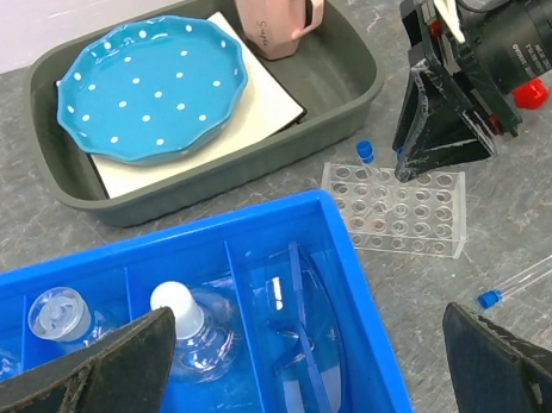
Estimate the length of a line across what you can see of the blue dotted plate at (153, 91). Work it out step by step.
Real size ≈ 19.3 cm
Edges: (57, 113), (244, 69)
Size in pixels = √((244 − 57)² + (113 − 69)²) = 192 px
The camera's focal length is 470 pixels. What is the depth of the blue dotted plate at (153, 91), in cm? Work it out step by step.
Depth = focal length × real size ÷ size in pixels = 470 × 19.3 ÷ 192 = 47.2 cm
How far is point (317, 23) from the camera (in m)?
0.509
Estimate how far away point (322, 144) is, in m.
0.487
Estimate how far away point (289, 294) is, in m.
0.408
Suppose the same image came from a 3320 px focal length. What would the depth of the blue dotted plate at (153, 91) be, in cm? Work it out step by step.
Depth = focal length × real size ÷ size in pixels = 3320 × 19.3 ÷ 192 = 333.7 cm
